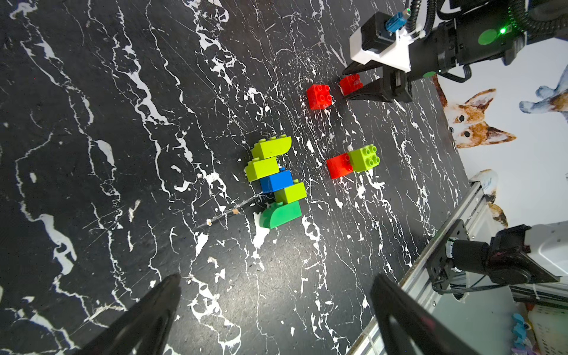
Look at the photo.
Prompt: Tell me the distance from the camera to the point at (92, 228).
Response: 18.1cm

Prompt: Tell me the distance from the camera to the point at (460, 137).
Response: 60.9cm

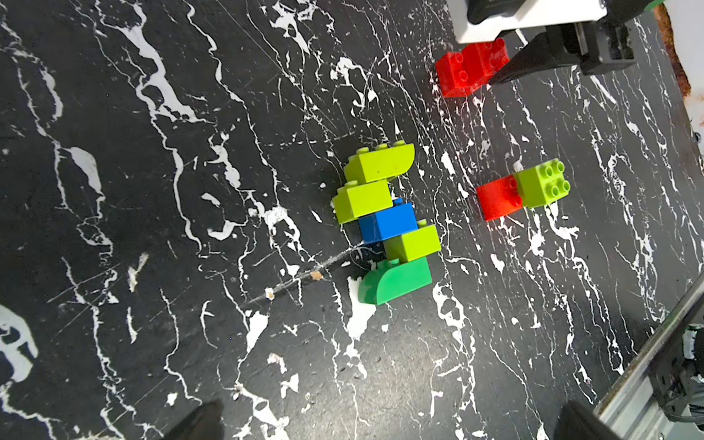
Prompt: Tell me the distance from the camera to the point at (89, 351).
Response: 19.9cm

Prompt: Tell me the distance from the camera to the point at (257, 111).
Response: 24.9cm

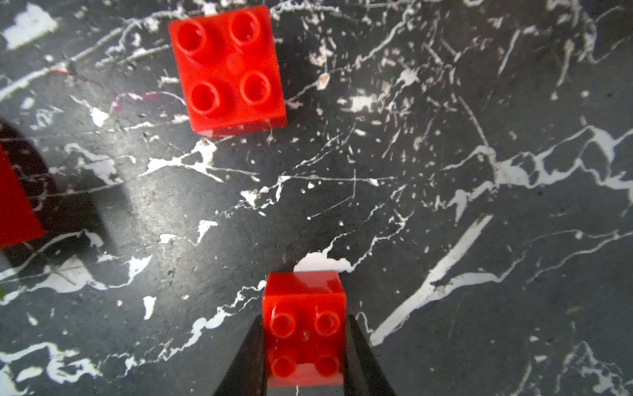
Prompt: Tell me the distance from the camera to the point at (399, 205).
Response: 10.1cm

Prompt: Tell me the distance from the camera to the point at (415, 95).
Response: 9.5cm

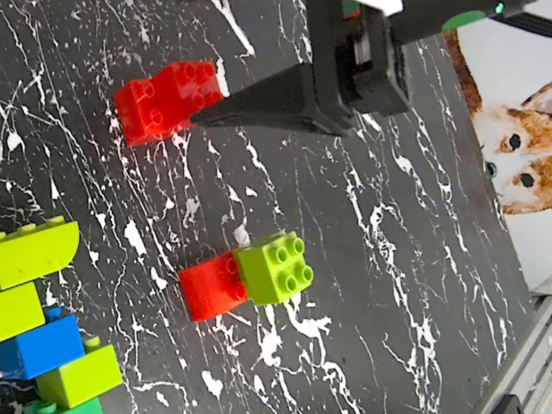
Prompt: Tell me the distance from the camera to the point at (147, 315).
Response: 28.8cm

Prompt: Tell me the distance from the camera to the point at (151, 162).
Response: 31.6cm

